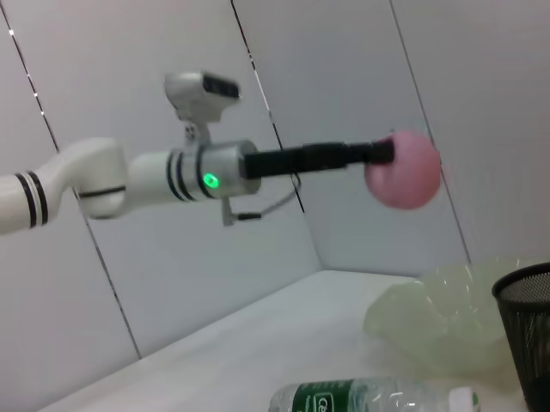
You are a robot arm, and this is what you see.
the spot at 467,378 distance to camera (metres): 0.507
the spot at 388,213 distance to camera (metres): 0.861
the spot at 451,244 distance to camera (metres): 0.768
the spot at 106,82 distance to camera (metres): 0.931
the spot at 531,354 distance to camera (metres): 0.396
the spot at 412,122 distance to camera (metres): 0.741
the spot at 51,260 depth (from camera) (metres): 0.894
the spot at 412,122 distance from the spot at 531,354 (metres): 0.416
